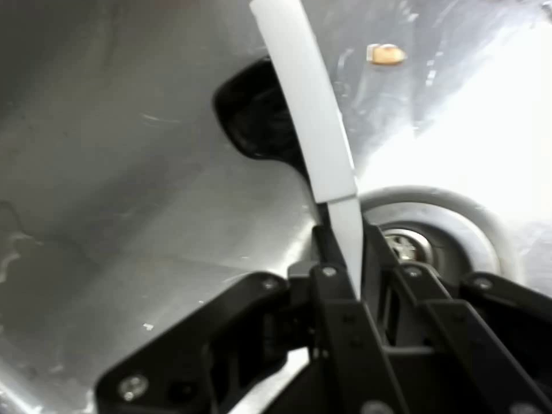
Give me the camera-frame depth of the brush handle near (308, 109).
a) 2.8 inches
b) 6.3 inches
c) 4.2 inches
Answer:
b
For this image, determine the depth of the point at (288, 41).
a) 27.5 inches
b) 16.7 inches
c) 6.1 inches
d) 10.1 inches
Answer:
c
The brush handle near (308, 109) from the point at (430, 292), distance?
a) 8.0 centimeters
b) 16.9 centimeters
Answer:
a
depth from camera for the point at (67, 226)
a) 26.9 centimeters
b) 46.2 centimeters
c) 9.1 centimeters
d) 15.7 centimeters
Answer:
a
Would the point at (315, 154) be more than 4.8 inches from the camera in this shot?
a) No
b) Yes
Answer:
b
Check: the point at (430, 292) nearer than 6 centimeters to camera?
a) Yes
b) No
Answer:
b
